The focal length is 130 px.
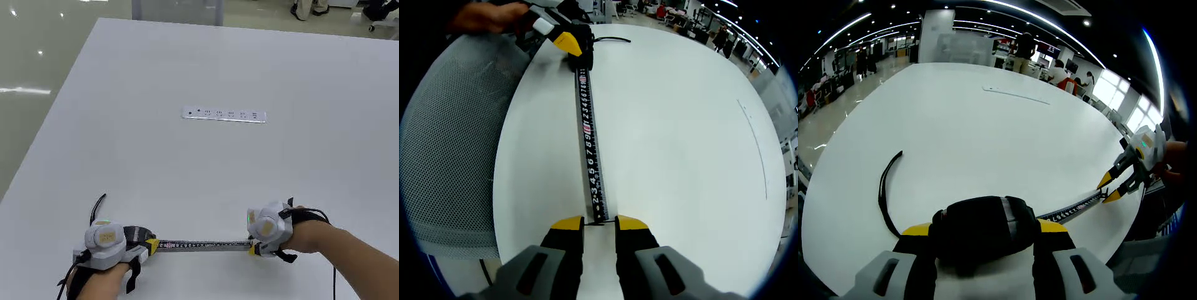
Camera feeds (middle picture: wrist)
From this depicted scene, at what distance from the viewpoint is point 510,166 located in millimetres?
150

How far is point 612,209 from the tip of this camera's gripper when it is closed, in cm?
1.2

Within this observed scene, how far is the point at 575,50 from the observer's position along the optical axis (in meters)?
0.156

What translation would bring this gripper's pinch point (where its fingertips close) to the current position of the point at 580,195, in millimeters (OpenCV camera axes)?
(-26, -16, 13)

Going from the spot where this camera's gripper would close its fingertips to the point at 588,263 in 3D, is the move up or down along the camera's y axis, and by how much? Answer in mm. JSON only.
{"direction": "down", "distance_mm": 61}

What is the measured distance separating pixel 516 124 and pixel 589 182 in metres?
0.146

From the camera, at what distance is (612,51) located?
0.783 ft

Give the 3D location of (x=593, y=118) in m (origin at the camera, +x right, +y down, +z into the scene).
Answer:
(-0.009, -0.048, 0.170)

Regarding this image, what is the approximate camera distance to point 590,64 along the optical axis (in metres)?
0.193

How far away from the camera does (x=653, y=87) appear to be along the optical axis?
194 mm

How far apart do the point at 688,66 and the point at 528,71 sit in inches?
15.70

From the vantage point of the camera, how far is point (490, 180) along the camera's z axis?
14.8cm

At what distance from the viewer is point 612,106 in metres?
0.179

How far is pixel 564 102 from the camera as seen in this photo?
183mm

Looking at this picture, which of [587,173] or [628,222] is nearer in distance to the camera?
[628,222]

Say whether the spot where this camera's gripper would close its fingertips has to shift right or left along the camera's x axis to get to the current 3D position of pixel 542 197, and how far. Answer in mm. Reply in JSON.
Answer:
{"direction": "left", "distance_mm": 72}

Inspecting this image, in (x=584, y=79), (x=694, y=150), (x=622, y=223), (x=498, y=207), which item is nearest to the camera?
(x=622, y=223)

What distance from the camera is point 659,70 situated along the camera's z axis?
21.4 centimetres

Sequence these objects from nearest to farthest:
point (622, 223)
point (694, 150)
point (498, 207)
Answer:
point (622, 223)
point (498, 207)
point (694, 150)

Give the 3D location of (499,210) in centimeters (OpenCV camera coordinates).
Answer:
(-13.8, 7.7, 12.9)

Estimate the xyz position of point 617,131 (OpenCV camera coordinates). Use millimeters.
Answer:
(21, -29, 164)

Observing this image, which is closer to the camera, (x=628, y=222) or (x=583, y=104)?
(x=628, y=222)

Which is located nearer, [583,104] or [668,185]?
[668,185]

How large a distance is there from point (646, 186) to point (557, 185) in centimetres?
10.2

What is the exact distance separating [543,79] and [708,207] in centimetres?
35.1

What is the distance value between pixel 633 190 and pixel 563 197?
0.259ft
